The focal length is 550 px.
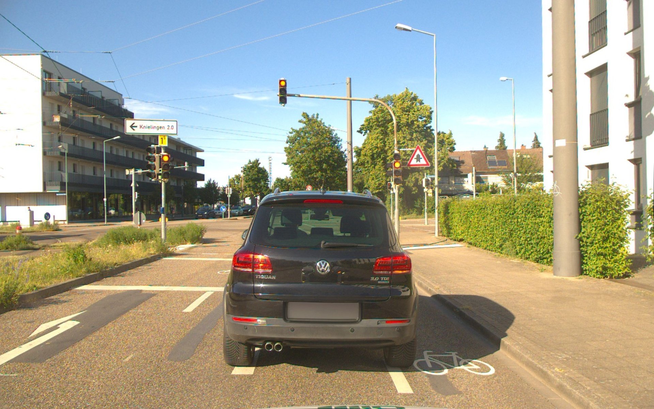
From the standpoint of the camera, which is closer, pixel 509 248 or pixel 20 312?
pixel 20 312

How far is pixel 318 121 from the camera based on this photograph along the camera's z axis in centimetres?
6957

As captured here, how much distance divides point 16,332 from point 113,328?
110cm

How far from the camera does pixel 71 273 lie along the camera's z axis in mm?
10940

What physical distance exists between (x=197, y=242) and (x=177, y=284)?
1123 centimetres

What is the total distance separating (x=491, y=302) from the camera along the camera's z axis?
27.1 feet

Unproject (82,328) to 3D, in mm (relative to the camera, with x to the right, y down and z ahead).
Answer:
(-3082, 1492, 6795)

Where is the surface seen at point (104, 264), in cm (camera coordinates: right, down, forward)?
(-498, 132, 1200)

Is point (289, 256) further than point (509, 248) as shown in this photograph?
No

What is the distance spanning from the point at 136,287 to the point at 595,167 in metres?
14.4

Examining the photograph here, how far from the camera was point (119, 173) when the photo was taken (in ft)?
245

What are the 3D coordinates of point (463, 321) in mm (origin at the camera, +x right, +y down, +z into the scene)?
(1820, 1581, 7608)

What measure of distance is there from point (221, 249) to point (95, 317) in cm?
1160

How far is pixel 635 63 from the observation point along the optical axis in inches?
606

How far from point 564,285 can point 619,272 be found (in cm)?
171

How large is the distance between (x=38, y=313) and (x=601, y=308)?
7.71 m

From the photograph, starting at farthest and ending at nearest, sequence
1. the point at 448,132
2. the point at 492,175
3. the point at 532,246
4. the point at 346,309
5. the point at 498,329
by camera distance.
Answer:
the point at 492,175
the point at 448,132
the point at 532,246
the point at 498,329
the point at 346,309

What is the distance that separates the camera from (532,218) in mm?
13233

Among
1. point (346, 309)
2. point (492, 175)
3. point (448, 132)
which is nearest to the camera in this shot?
point (346, 309)

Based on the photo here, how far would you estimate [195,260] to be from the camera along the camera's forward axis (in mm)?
15255

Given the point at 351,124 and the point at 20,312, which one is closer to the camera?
the point at 20,312

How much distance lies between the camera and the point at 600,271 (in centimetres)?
1071

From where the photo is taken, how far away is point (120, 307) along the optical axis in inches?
321
